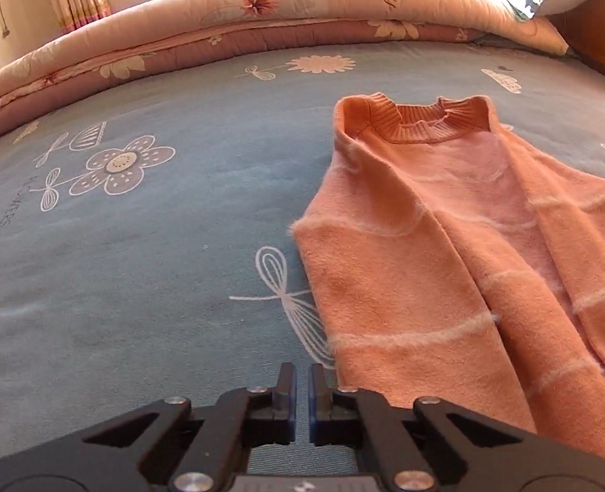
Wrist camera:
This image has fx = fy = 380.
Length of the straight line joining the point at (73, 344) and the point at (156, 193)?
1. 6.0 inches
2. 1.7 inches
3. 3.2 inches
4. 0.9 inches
1. 6.0 inches
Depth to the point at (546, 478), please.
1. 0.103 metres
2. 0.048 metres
2. 0.048 metres
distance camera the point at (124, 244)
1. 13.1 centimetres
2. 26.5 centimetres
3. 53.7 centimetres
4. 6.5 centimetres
2. 26.5 centimetres
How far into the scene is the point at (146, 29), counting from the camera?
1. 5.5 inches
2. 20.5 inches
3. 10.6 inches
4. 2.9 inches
2. 20.5 inches
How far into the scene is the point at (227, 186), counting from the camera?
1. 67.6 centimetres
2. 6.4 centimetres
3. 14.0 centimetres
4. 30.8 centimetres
4. 30.8 centimetres
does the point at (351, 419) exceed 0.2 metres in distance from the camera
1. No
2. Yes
1. No
